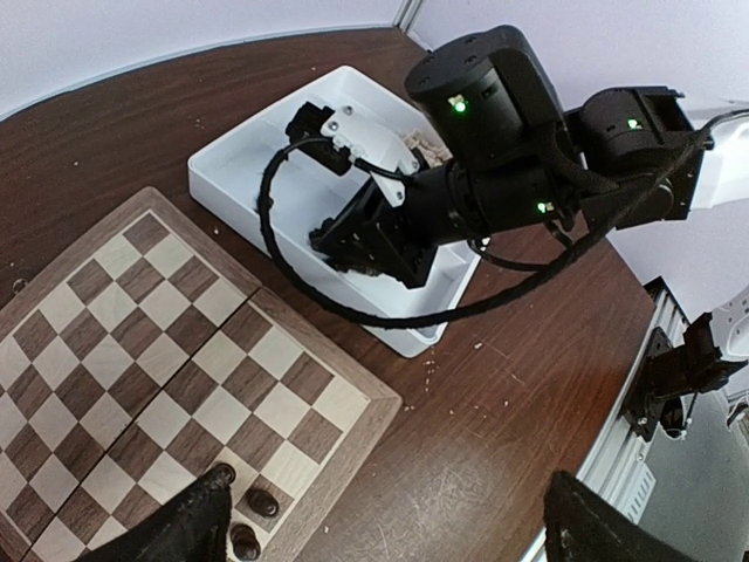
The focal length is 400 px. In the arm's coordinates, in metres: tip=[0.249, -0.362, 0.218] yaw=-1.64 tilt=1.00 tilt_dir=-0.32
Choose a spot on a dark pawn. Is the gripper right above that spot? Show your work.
Dark pawn: at (261, 502)
Where the gripper would land: (292, 496)
Offset right in the image ≈ -0.022 m
Offset up in the image ≈ -0.007 m
Image right, in the arm's axes = (cos(yaw), sin(yaw)) = (cos(-1.64), sin(-1.64)) = (-0.069, -0.998)
Image up, in the arm's axes = (-sin(yaw), cos(yaw)) = (0.998, -0.069)
Move = offset right × image right + offset up × image up = -0.022 × (-0.069, -0.998) + (-0.007) × (0.998, -0.069) = (-0.005, 0.022) m
Goal = tip + move = (0.249, -0.362) + (-0.005, 0.022) = (0.244, -0.340) m
Length of the move = √((-0.005)² + 0.022²) = 0.023 m
Lined up (within 0.02 m)? 0.023 ≥ 0.02, so no
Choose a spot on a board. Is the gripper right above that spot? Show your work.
Board: at (155, 368)
Where the gripper would land: (292, 496)
Offset right in the image ≈ -0.106 m
Offset up in the image ≈ 0.075 m
Image right, in the arm's axes = (cos(yaw), sin(yaw)) = (cos(-1.64), sin(-1.64)) = (-0.069, -0.998)
Image up, in the arm's axes = (-sin(yaw), cos(yaw)) = (0.998, -0.069)
Move = offset right × image right + offset up × image up = -0.106 × (-0.069, -0.998) + 0.075 × (0.998, -0.069) = (0.082, 0.101) m
Goal = tip + move = (0.249, -0.362) + (0.082, 0.101) = (0.331, -0.261) m
Length of the move = √(0.082² + 0.101²) = 0.130 m
Lined up (within 0.02 m)? 0.130 ≥ 0.02, so no
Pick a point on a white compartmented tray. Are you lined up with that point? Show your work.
White compartmented tray: at (227, 169)
Where the gripper would land: (292, 496)
Offset right in the image ≈ -0.100 m
Offset up in the image ≈ 0.287 m
Image right, in the arm's axes = (cos(yaw), sin(yaw)) = (cos(-1.64), sin(-1.64)) = (-0.069, -0.998)
Image up, in the arm's axes = (-sin(yaw), cos(yaw)) = (0.998, -0.069)
Move = offset right × image right + offset up × image up = -0.100 × (-0.069, -0.998) + 0.287 × (0.998, -0.069) = (0.293, 0.080) m
Goal = tip + move = (0.249, -0.362) + (0.293, 0.080) = (0.542, -0.282) m
Length of the move = √(0.293² + 0.080²) = 0.304 m
Lined up (within 0.02 m)? 0.304 ≥ 0.02, so no
